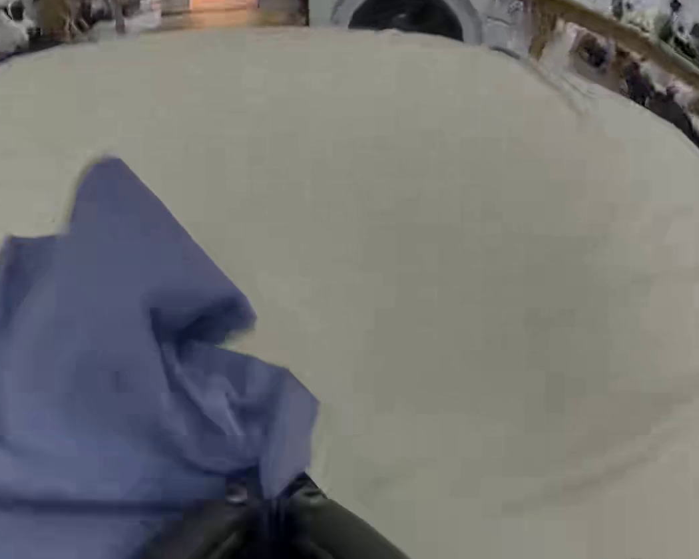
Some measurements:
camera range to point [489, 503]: 11 centimeters.
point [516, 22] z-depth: 91 centimeters.
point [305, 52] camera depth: 45 centimeters.
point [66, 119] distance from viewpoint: 29 centimeters.
